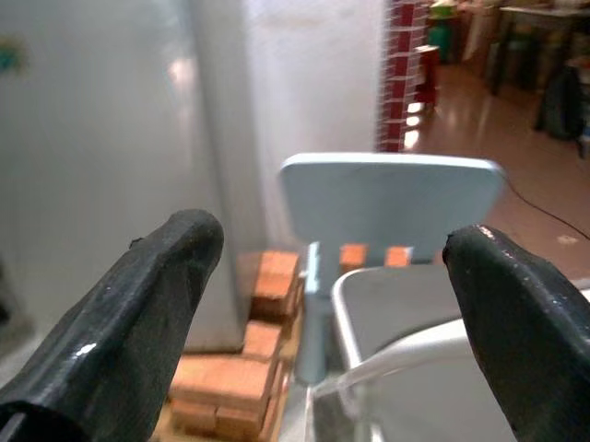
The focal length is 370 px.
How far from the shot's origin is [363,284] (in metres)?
0.648

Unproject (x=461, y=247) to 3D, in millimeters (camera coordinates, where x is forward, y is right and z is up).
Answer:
(97, 43, -8)

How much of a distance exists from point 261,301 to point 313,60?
58.9 cm

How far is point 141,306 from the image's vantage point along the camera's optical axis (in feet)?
0.209

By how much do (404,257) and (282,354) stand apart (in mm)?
398

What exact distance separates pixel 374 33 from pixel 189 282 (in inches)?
34.01

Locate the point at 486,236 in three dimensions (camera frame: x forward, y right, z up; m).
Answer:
(0.090, 0.046, -0.005)

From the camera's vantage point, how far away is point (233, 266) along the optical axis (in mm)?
681

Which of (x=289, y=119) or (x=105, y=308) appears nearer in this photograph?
(x=105, y=308)

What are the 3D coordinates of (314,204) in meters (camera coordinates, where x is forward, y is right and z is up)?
(0.636, 0.033, 0.020)

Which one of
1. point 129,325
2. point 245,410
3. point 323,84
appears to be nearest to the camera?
point 129,325

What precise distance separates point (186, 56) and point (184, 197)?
8.16 inches

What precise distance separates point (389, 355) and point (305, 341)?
627 mm

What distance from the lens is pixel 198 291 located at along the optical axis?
93 mm

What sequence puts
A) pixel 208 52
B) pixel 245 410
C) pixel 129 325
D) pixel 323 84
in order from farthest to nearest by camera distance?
pixel 323 84, pixel 245 410, pixel 208 52, pixel 129 325

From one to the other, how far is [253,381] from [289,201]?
0.370 m

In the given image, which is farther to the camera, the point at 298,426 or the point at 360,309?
the point at 298,426

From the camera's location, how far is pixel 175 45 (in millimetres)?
465

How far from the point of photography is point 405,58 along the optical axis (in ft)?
2.659

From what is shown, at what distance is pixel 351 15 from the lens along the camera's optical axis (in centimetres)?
80.5

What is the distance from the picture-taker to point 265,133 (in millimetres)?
947

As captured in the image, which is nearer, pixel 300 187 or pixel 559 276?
pixel 559 276

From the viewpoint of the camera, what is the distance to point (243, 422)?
2.425 feet
